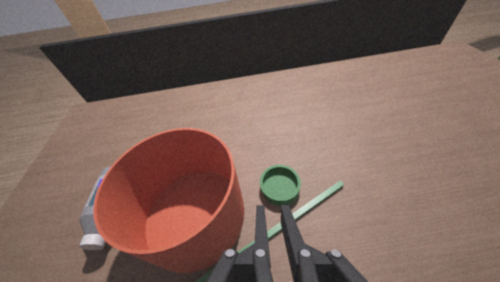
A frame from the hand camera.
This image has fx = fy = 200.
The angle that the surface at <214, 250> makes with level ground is 89°.
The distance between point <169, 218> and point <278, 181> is 19 centimetres.
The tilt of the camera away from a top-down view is 41°.
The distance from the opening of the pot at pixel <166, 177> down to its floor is 11 centimetres.
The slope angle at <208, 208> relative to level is 0°.
